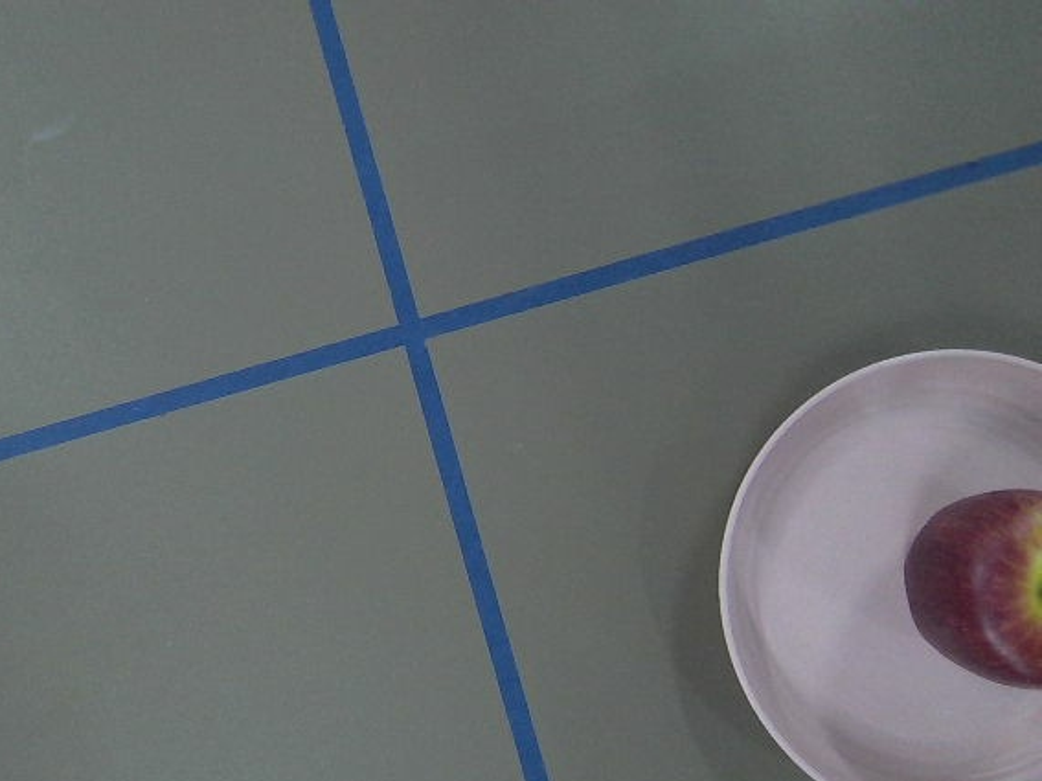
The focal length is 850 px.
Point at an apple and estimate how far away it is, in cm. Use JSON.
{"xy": [974, 559], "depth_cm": 31.7}
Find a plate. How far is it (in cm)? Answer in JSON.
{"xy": [928, 745], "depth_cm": 36.7}
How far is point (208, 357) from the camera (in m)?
0.40
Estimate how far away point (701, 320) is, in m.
0.39
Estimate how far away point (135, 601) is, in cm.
39.6
